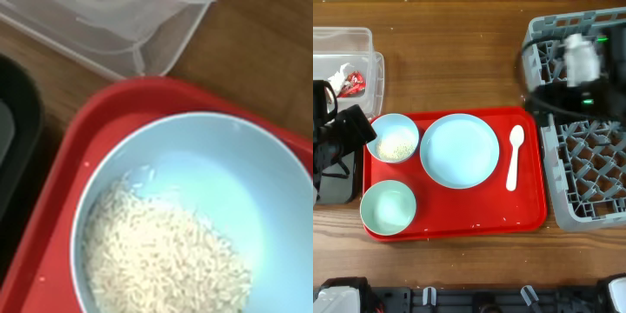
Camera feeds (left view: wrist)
For the log: distance between the light blue bowl seen at column 270, row 208 and the rice crumbs seen at column 166, row 275?
(A) 0.062 m
(B) 0.102 m
(A)
Estimate how far from the lens the rice crumbs seen at column 166, row 275 is.
(A) 0.276 m
(B) 0.473 m
(C) 0.161 m
(D) 0.094 m
(A)
What's the depth to the spot at pixel column 206, row 118?
(A) 0.432 m
(B) 0.249 m
(C) 0.144 m
(B)
Estimate the distance between the camera and the light blue bowl seen at column 270, row 208.
(A) 0.283 m
(B) 0.452 m
(A)
Give me the range from the camera to the spot at pixel column 310, row 127.
(A) 0.598 m
(B) 0.167 m
(C) 0.088 m
(D) 0.316 m
(D)
What's the depth to the spot at pixel column 187, row 277?
(A) 0.153 m
(B) 0.279 m
(C) 0.508 m
(D) 0.084 m
(B)
Q: distance between the spot at pixel column 187, row 277 and the spot at pixel column 104, row 11?
(A) 0.138 m
(B) 0.261 m
(C) 0.493 m
(A)
Compute the depth of the spot at pixel column 166, row 37 in camera coordinates.
(A) 0.535 m
(B) 0.289 m
(B)
